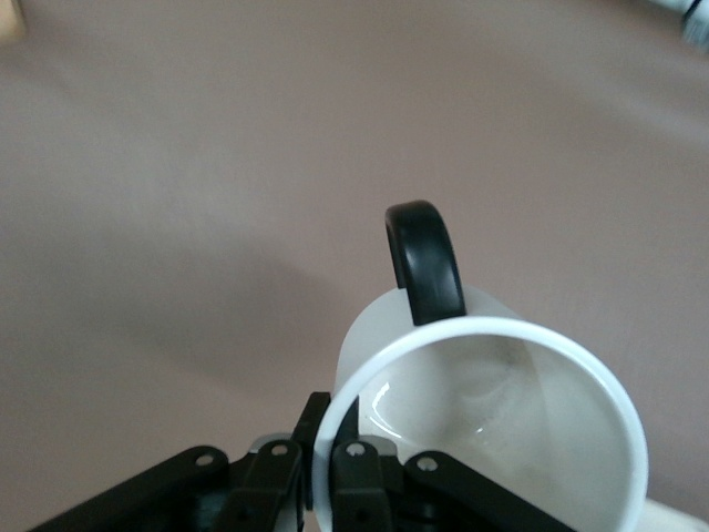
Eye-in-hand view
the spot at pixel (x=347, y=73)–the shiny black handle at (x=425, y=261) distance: 0.331 metres.
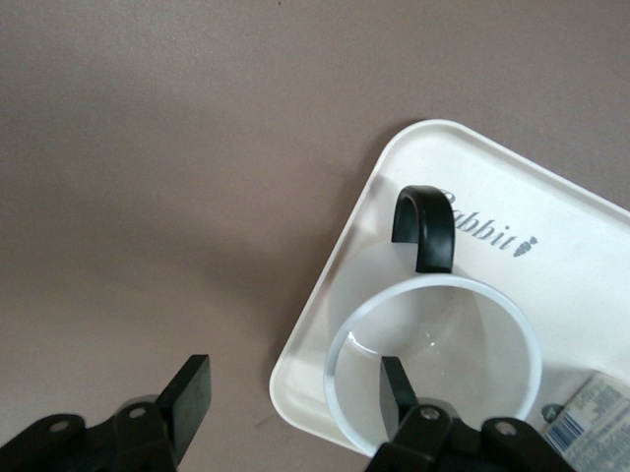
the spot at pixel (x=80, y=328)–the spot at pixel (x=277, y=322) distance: 0.133 metres.
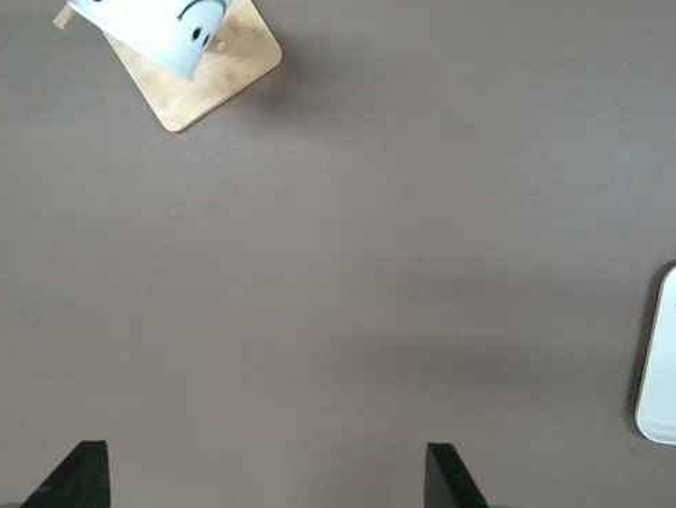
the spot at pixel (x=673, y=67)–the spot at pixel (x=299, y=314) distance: 0.501 metres.
